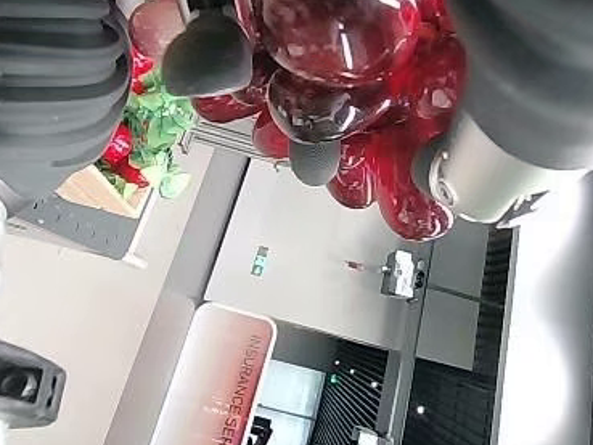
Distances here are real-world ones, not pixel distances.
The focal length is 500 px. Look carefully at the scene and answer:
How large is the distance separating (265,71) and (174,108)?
66.6 cm

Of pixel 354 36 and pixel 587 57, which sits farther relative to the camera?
pixel 354 36

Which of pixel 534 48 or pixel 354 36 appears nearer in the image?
pixel 534 48

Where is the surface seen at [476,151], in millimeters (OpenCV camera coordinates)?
(32, -13, 84)

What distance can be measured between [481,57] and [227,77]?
61 millimetres

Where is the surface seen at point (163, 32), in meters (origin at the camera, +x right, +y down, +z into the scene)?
(-0.043, -0.062, 0.164)

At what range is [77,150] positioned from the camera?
173 millimetres

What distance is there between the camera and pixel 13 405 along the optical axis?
158mm

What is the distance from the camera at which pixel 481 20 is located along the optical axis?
0.203 ft

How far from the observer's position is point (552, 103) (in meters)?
0.063

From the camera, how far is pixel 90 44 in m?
0.155

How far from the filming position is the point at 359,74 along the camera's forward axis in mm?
103

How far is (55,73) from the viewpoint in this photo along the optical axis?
0.152 m

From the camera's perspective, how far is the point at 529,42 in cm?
5.8

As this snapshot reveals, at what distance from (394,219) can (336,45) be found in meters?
0.060

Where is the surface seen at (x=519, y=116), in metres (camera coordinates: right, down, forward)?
(0.033, -0.016, 0.069)

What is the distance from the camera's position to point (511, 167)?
8.1 cm

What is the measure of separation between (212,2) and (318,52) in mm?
35

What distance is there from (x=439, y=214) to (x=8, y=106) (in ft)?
0.406
